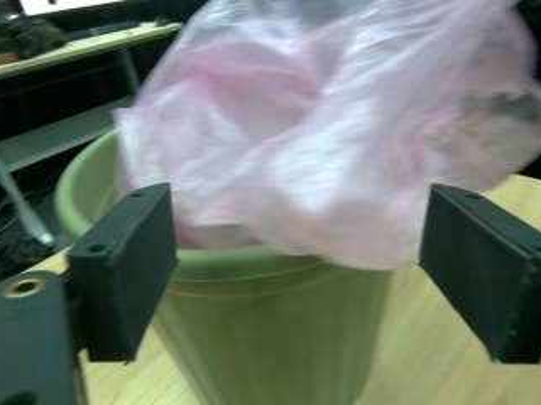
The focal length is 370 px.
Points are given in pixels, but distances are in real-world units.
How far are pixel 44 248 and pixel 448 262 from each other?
1690 mm

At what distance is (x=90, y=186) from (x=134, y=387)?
186 mm

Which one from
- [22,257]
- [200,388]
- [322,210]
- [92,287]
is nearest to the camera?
[92,287]

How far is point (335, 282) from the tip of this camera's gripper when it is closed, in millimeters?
63

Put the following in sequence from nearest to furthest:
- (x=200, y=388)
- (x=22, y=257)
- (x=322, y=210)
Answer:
(x=322, y=210), (x=200, y=388), (x=22, y=257)

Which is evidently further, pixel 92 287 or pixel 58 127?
pixel 58 127

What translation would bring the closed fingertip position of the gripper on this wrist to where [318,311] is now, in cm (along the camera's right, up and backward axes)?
(1.4, -4.4, -6.0)

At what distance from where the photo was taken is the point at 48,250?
148.8cm

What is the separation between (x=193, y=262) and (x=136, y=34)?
166.8 centimetres

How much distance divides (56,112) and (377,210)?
2135mm

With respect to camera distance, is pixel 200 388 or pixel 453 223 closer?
pixel 453 223

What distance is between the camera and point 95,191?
0.758 ft

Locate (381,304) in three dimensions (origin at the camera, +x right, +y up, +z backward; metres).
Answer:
(0.067, -0.062, -0.223)

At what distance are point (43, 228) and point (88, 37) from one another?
0.869 metres

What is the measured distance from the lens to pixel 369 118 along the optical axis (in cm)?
10.6

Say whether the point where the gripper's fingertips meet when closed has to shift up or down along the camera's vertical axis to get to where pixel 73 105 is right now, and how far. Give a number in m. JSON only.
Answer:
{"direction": "up", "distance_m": 0.518}

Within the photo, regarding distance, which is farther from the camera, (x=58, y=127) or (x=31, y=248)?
(x=58, y=127)

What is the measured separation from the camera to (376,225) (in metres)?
0.099

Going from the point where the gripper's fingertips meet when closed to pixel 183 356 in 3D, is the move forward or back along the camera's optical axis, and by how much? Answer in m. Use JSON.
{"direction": "forward", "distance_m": 0.094}

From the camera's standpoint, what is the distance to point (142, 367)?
0.324 m

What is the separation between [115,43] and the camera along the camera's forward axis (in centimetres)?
147.6

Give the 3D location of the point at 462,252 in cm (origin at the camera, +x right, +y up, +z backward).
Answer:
(4.2, -1.1, -7.9)

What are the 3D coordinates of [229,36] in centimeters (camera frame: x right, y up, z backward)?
(-1.5, 5.9, -12.9)

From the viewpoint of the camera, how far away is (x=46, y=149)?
1.777m

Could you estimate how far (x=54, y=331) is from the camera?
0.053 metres

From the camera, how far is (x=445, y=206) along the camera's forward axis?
0.279 ft

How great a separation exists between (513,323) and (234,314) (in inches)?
4.64
